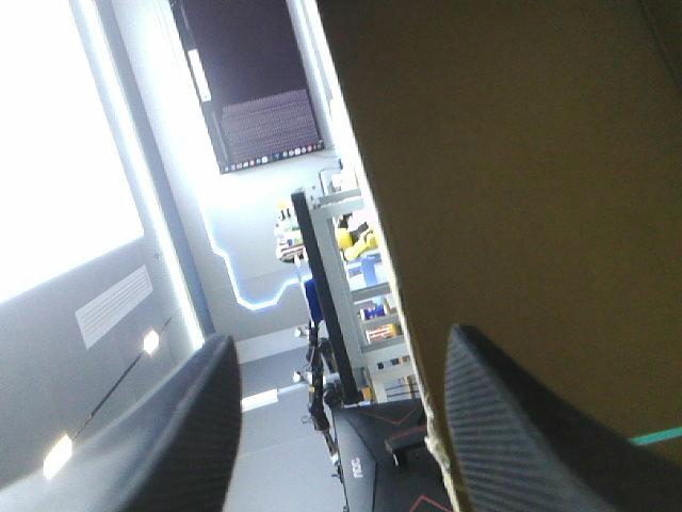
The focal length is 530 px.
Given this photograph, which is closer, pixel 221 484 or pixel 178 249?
pixel 221 484

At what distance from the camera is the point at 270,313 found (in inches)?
194.68

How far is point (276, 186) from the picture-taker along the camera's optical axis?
4.722m

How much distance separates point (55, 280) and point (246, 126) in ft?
6.702

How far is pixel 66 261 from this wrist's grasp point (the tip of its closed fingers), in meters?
3.607

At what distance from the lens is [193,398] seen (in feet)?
0.289

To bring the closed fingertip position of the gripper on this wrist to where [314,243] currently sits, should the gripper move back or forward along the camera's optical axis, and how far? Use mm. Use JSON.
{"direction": "forward", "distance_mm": 1767}

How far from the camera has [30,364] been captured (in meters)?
2.767

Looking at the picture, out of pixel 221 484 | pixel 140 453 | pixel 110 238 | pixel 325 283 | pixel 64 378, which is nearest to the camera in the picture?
pixel 140 453

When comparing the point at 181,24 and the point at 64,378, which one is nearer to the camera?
the point at 64,378

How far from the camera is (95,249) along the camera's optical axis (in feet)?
12.013

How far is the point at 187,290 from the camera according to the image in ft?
15.573

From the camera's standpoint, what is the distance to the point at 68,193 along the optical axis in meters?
3.516

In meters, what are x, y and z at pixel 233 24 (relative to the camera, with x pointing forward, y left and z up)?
(4.371, 0.847, 1.697)

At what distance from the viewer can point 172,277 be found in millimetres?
4689

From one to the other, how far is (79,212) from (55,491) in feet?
12.840

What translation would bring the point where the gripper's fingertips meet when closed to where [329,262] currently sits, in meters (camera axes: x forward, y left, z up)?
(1.782, 0.027, -0.089)

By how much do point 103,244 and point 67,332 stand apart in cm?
81.5

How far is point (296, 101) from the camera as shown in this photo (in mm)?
4531

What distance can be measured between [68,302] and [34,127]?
1.126m

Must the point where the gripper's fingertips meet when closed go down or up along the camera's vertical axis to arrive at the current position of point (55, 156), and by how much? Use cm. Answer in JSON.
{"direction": "up", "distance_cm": 51.4}

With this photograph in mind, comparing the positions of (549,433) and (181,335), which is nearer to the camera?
(549,433)

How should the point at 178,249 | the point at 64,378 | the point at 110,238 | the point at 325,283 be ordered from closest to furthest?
the point at 325,283 < the point at 64,378 < the point at 110,238 < the point at 178,249

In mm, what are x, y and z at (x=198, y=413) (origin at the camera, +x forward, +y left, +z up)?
(88, 23, -30)

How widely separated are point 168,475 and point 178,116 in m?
4.791

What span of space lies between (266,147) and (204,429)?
4610 mm

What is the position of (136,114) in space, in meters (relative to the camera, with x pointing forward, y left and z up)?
(4.419, 1.664, 0.960)
